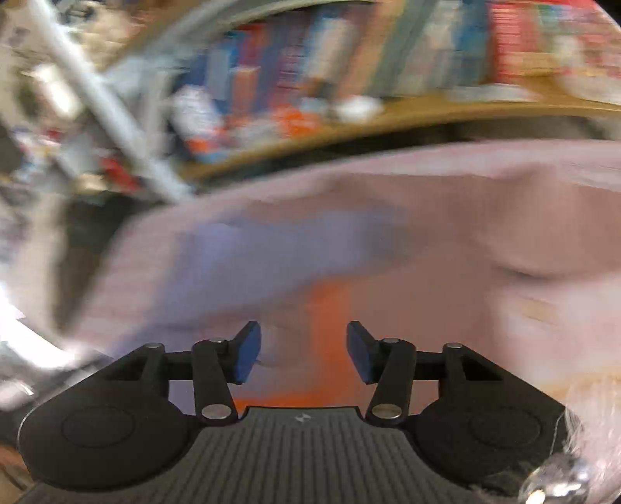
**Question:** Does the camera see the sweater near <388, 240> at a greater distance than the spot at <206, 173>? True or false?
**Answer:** False

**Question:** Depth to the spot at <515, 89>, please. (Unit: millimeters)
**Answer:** Around 263 millimeters

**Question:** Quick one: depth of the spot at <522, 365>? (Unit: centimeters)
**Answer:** Around 14.8 centimeters

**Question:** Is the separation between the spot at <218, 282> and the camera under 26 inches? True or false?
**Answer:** True

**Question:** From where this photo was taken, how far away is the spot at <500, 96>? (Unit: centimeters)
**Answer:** Around 27.4 centimeters

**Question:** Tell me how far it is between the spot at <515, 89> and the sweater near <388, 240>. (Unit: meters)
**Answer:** Around 0.300 meters

